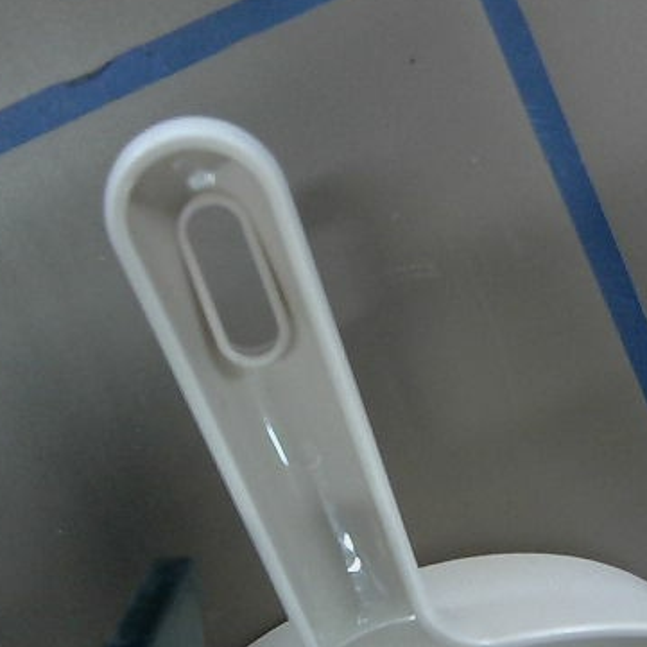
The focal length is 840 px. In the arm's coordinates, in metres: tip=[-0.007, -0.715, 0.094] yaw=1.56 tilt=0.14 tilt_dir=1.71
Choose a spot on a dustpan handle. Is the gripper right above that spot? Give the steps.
Dustpan handle: pixel (285, 414)
Where the gripper would land: (391, 431)
Offset right in the image ≈ -0.031 m
Offset up in the image ≈ 0.007 m
Image right, in the arm's axes = (cos(yaw), sin(yaw)) = (cos(1.56), sin(1.56)) = (0.011, 1.000)
Image up, in the arm's axes = (-sin(yaw), cos(yaw)) = (-1.000, 0.011)
Move = offset right × image right + offset up × image up = -0.031 × (0.011, 1.000) + 0.007 × (-1.000, 0.011) = (-0.007, -0.031) m
New position = tip + move = (-0.007, -0.715) + (-0.007, -0.031) = (-0.014, -0.746) m
Distance to move = √((-0.007)² + (-0.031)²) = 0.032 m
Lined up (within 0.02 m)? 0.032 ≥ 0.02, so no
